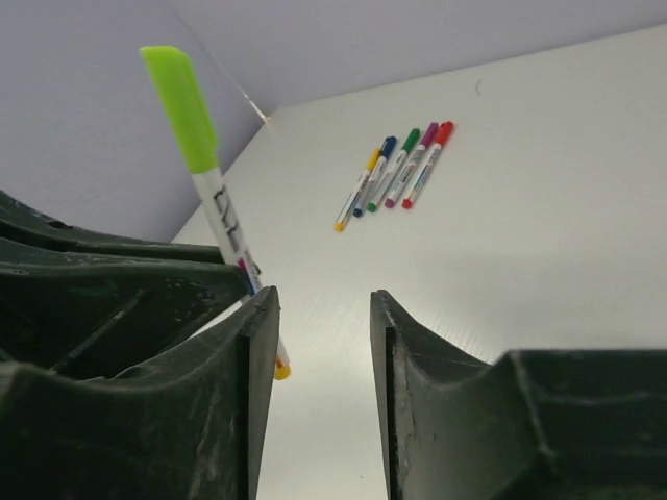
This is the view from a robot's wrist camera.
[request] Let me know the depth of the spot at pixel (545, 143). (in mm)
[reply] The camera is 426 millimetres from the spot at pixel (545, 143).
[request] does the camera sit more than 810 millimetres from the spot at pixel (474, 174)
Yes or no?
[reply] no
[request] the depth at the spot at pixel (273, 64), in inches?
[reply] 31 inches, roughly.
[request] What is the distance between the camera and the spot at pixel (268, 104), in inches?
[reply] That's 35 inches.
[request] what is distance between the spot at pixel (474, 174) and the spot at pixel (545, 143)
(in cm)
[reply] Close to 8 centimetres.
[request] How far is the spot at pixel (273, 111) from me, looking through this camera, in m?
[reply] Looks like 0.90 metres.
